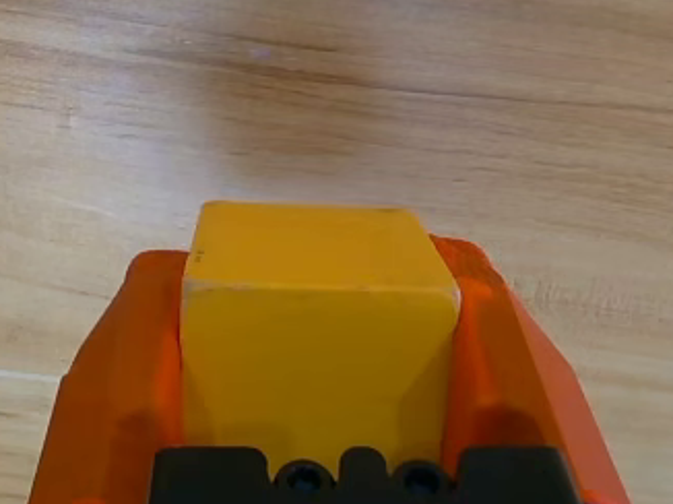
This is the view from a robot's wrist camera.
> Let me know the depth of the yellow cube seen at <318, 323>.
Approximately 113 millimetres
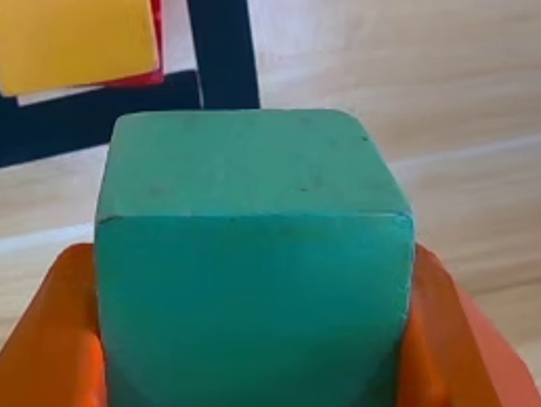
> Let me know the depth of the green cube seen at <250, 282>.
Approximately 108 millimetres
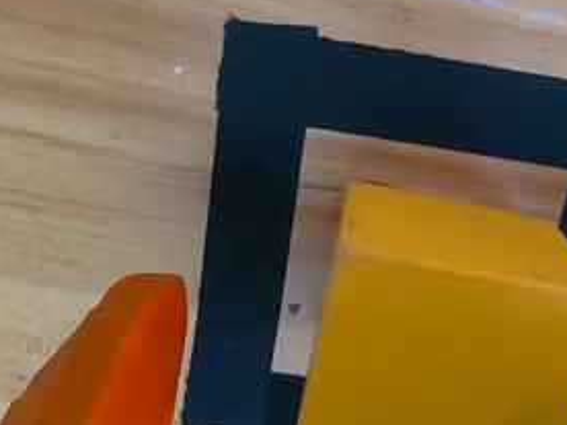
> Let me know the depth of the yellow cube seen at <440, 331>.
Approximately 108 millimetres
